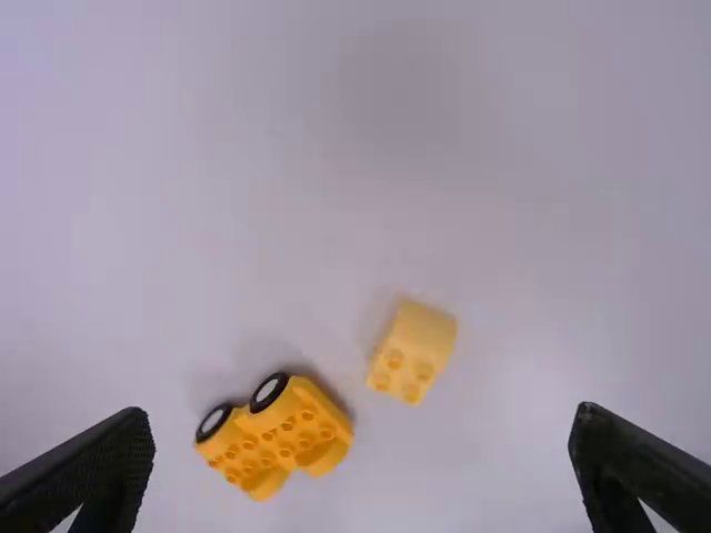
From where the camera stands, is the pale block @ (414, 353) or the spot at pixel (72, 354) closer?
Pretty sure it's the pale block @ (414, 353).
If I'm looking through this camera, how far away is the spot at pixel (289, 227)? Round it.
The spot at pixel (289, 227) sits about 22 cm away.
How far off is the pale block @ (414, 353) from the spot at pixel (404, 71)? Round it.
Somewhere around 13 cm.
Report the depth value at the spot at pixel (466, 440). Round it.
26 cm from the camera.
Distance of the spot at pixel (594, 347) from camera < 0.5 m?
Yep.
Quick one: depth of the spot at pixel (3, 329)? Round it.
27 cm.
